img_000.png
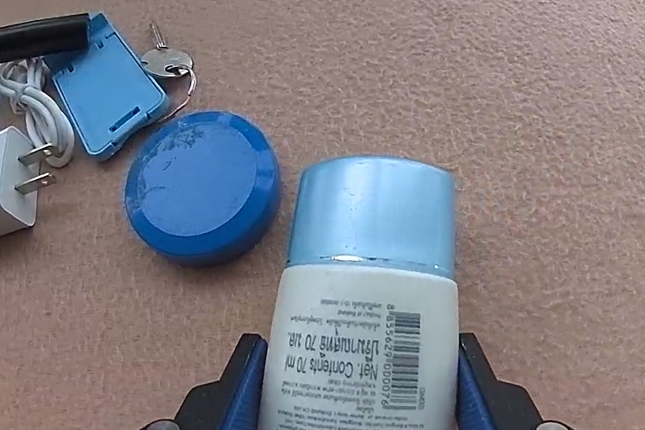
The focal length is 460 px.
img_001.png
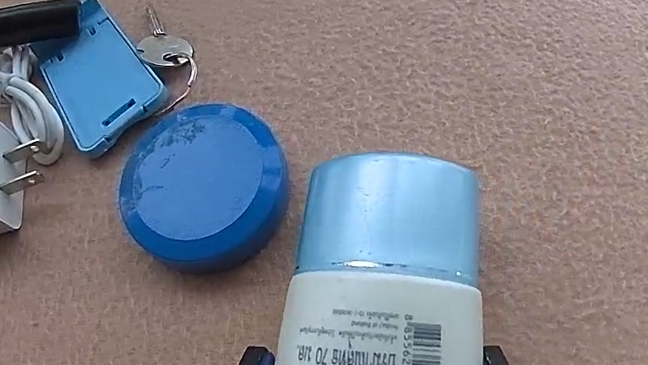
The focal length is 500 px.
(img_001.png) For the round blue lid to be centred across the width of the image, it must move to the right.
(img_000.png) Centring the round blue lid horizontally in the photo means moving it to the right.
